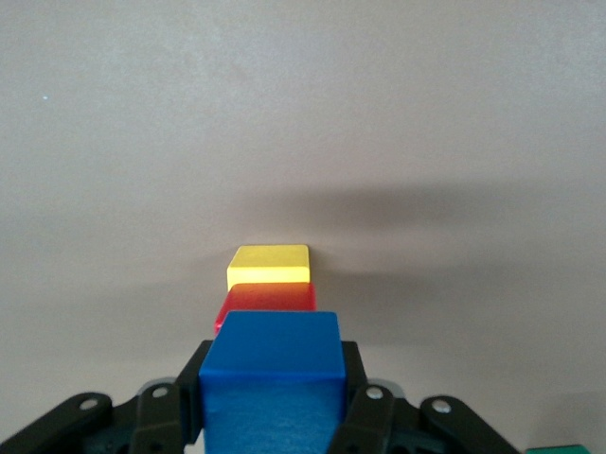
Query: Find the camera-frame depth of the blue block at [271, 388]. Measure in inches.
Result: Approximately 5 in.
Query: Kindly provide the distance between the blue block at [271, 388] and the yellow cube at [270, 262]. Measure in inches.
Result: Approximately 4 in.
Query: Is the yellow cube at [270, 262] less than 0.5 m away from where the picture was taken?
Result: Yep.
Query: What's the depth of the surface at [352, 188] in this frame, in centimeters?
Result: Approximately 26 cm.
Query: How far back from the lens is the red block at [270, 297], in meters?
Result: Approximately 0.20 m.
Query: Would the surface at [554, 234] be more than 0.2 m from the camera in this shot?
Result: Yep.
